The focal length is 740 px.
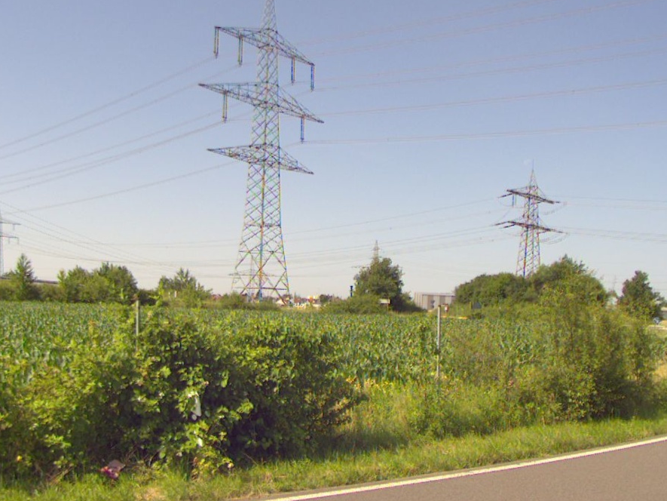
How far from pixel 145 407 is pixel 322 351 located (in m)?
2.85

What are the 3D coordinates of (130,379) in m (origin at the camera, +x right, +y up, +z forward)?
(-2.21, -1.34, 7.80)

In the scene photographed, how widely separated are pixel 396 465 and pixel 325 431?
158 centimetres

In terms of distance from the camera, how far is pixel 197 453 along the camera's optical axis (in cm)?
773

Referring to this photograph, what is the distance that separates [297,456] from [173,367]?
1771 mm

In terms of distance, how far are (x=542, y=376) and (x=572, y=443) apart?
8.96ft

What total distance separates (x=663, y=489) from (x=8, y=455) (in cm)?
660

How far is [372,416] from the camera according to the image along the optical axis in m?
10.9

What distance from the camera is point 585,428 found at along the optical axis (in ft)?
38.4

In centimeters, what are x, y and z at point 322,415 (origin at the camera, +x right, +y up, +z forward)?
(-16, -215, 995)

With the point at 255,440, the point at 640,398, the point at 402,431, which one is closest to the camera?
the point at 255,440

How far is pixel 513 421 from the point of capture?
12611mm

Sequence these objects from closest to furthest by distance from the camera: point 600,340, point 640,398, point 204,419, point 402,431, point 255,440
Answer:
point 204,419 < point 255,440 < point 402,431 < point 600,340 < point 640,398

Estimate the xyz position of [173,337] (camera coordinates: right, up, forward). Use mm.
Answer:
(-1820, -943, 8233)

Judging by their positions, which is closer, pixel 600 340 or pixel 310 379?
pixel 310 379

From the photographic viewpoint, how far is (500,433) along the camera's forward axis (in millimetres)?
10964

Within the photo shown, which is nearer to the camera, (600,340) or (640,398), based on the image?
(600,340)

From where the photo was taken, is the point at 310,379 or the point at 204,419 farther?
the point at 310,379

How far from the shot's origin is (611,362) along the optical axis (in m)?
14.4

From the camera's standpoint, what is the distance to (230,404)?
8.50 meters

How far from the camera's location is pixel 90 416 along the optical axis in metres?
7.65

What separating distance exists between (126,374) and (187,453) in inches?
41.8

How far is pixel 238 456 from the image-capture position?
8.53 meters
